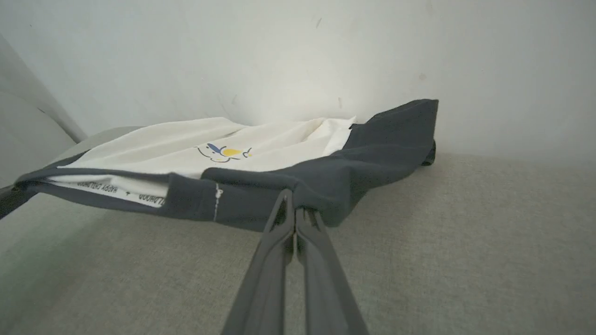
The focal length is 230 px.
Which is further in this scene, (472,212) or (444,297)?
(472,212)

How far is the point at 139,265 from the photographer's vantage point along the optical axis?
202mm

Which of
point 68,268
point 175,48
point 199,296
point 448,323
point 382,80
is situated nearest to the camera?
point 448,323

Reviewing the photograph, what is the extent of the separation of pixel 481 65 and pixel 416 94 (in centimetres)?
8.7

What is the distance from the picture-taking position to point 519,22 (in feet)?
0.856

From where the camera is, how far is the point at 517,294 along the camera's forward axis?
0.158 m

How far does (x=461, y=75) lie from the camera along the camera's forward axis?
12.64 inches

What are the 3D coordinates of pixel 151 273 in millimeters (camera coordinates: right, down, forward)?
(-127, 91, 195)

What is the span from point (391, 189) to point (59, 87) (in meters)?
0.874

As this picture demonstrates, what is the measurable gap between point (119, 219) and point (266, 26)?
32.8cm

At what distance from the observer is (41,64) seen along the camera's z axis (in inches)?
22.03

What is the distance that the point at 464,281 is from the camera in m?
0.169

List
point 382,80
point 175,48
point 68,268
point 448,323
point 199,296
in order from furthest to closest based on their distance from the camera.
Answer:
point 175,48, point 382,80, point 68,268, point 199,296, point 448,323

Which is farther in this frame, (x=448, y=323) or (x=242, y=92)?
(x=242, y=92)

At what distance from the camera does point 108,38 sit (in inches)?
17.55

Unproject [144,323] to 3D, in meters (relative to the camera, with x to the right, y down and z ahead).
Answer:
(-0.114, 0.115, 0.165)

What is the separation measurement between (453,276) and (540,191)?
15.7 centimetres

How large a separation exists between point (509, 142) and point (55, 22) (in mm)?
907

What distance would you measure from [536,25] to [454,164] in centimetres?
19.4

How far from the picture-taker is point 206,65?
0.427 metres

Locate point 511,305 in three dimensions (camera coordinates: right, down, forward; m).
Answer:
(0.149, 0.096, 0.153)

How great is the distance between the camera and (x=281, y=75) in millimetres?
399

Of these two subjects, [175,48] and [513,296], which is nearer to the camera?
[513,296]
